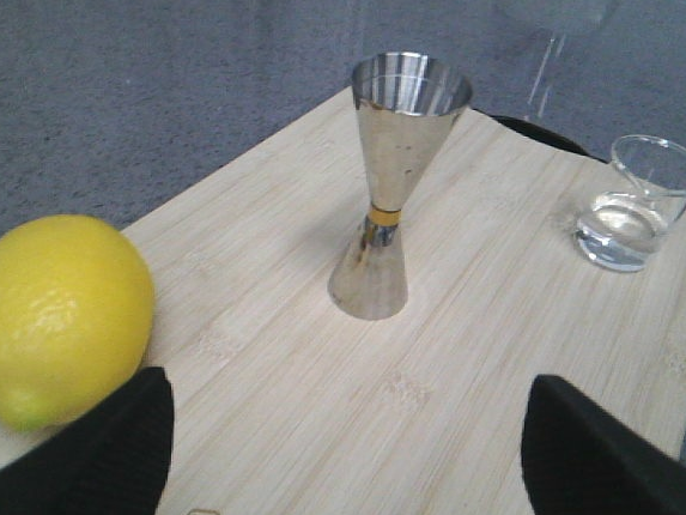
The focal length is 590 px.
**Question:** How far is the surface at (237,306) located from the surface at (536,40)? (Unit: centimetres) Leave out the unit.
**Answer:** 46.1

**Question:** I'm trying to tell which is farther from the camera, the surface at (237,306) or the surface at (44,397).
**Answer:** surface at (237,306)

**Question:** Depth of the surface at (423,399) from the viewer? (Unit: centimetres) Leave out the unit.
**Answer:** 25.8

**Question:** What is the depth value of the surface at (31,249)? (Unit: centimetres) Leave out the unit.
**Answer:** 21.0

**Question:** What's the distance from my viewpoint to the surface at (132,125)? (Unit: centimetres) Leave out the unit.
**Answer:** 41.2

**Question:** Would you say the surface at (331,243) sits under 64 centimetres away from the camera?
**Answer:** yes

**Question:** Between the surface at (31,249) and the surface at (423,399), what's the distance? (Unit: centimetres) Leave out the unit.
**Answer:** 16.4

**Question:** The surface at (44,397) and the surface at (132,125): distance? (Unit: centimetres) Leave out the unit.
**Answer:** 25.9

